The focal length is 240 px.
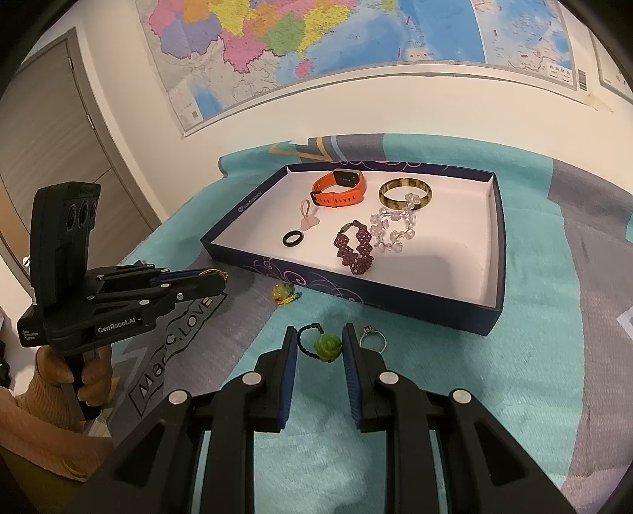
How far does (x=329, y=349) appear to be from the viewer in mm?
118

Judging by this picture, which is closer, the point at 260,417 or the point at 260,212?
the point at 260,417

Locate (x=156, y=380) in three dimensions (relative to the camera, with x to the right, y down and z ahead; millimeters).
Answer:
(-154, 101, 177)

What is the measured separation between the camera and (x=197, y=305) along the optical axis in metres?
0.233

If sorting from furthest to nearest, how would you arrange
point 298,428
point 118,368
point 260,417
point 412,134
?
point 412,134 → point 118,368 → point 298,428 → point 260,417

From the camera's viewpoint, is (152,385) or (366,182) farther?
(366,182)

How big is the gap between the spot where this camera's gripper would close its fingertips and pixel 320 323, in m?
0.050

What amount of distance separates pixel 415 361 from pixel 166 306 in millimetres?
169

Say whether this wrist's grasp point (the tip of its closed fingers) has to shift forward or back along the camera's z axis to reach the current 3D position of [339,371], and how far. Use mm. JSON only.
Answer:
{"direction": "forward", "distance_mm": 20}

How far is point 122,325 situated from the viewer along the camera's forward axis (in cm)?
10.9

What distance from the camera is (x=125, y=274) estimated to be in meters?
0.158

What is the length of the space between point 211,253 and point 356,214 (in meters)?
0.173

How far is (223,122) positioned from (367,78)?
1.230 feet

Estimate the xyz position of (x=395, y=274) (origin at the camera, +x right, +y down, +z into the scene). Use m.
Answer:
(0.062, 0.001, 0.187)

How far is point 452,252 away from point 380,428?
0.548ft

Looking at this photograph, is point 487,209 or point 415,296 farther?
point 487,209

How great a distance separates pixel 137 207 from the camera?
1.065 m

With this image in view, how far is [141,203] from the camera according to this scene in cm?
108.1

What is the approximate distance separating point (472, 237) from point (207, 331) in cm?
25.9

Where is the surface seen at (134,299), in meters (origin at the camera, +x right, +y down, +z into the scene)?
(-0.123, 0.017, 0.128)

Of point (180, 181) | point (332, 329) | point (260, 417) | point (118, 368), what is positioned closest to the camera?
point (260, 417)

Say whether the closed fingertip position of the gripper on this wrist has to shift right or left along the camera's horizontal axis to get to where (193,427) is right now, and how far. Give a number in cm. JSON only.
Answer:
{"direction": "left", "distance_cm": 4.1}

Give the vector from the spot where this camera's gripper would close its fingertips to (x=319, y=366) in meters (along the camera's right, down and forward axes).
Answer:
(0.000, 0.026, 0.026)

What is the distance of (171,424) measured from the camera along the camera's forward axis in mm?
51

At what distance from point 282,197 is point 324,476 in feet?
1.034

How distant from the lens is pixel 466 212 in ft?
0.695

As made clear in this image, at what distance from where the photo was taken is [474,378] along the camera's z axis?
0.116m
